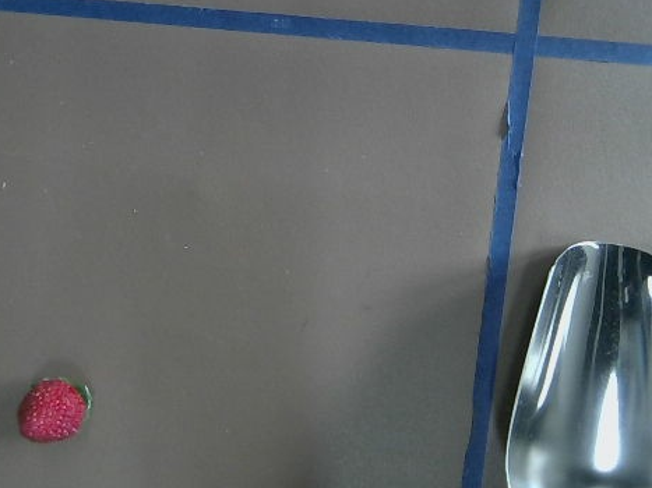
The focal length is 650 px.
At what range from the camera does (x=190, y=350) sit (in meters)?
0.335

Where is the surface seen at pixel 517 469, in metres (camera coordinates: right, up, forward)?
(0.089, -0.104, 0.311)

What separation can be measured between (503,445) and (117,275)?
21.4 centimetres

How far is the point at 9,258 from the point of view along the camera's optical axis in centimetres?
33.3

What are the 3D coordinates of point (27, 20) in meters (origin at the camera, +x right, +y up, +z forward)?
(-0.154, 0.115, 0.320)

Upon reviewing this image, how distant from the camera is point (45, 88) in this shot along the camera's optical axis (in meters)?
0.323

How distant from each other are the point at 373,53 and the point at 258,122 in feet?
0.217

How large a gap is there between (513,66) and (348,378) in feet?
0.576

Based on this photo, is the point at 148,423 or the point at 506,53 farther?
the point at 148,423

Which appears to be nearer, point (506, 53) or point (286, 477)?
point (506, 53)

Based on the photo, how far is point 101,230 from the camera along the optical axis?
33.0cm

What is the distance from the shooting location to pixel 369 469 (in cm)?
33.8

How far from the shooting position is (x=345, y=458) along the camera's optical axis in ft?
1.109

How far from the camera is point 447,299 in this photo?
32.8 centimetres

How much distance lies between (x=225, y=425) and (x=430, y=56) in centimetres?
21.5

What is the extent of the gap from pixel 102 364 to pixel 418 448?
168 mm

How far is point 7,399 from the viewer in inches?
13.42

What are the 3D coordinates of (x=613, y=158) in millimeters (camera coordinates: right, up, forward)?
(139, 42, 318)

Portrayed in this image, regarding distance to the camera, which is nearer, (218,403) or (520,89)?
(520,89)

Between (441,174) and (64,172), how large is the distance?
0.193m

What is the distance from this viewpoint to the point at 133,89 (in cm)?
32.2
